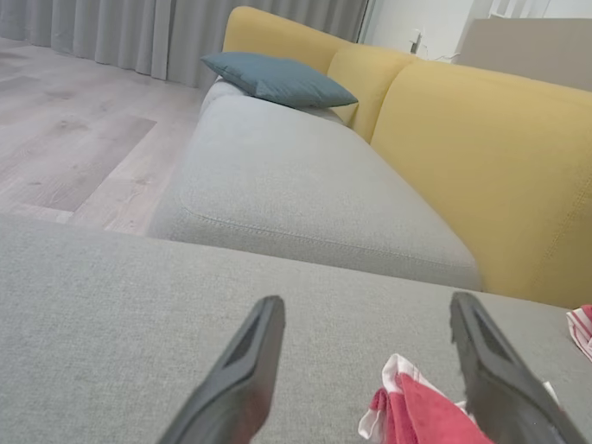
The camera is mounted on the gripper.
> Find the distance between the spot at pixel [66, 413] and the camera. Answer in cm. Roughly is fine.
approximately 24 centimetres
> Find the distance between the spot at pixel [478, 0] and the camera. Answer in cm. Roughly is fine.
approximately 174 centimetres
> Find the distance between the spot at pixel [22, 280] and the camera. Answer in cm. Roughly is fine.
approximately 34 centimetres
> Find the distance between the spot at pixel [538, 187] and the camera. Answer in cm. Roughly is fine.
approximately 70 centimetres
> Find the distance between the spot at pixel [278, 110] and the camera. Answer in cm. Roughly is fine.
approximately 147 centimetres
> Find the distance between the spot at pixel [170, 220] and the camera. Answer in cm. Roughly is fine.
approximately 65 centimetres
